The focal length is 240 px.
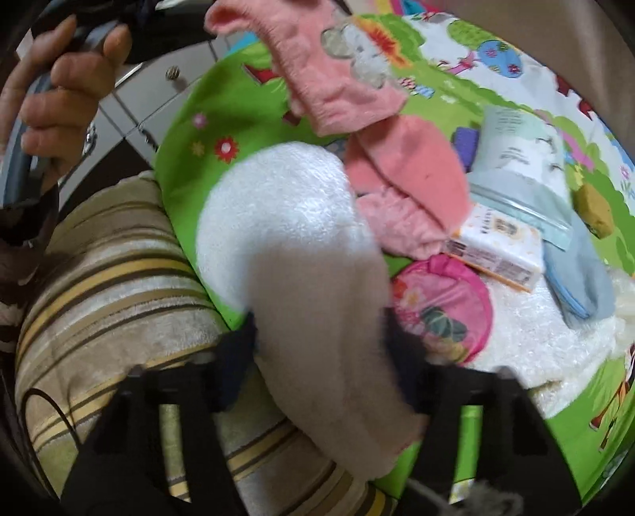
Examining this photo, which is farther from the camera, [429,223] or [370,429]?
[429,223]

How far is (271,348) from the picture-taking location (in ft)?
0.37

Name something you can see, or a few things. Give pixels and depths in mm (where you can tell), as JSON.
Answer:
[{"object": "tissue pack", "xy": [496, 246], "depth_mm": 129}, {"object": "white fluffy sock", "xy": [286, 222]}, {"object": "zip bag", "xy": [520, 159], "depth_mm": 148}, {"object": "pink round pouch", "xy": [441, 306]}, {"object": "striped plush cushion", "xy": [119, 278]}, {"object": "light blue cloth", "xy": [576, 274]}]

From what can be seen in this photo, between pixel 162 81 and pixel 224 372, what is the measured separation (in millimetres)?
510

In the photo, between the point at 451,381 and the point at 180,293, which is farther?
the point at 180,293

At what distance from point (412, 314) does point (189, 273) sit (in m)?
0.17

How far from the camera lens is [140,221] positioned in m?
0.18

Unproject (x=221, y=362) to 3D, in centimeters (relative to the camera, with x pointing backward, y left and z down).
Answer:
(-7.5, 3.6, 4.2)

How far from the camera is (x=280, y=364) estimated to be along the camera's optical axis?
0.11m

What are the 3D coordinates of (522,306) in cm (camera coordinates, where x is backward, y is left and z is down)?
(-12.9, -14.6, 4.3)

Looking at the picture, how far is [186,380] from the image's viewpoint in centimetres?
6.4

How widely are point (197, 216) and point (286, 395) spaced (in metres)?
0.17

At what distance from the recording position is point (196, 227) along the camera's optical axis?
204mm

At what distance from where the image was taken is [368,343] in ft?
0.36

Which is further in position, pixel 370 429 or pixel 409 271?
pixel 409 271

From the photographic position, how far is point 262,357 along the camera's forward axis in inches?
4.45

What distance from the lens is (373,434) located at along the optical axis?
0.10 metres

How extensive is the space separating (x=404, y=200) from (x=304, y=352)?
116 millimetres
